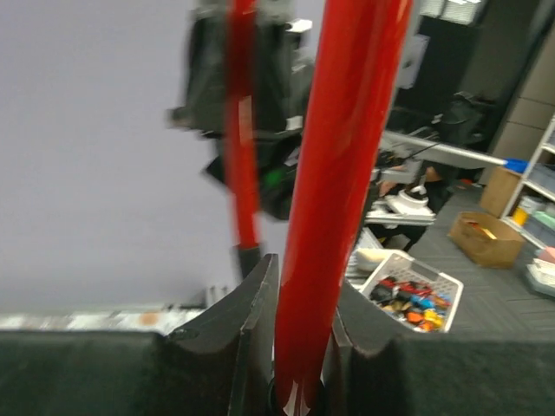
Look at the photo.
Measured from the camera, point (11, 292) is 79.6 centimeters away.
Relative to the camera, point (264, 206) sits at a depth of 37.5 centimeters.
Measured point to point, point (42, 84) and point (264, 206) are 50.3 centimeters apart.
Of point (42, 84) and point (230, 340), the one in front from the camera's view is point (230, 340).
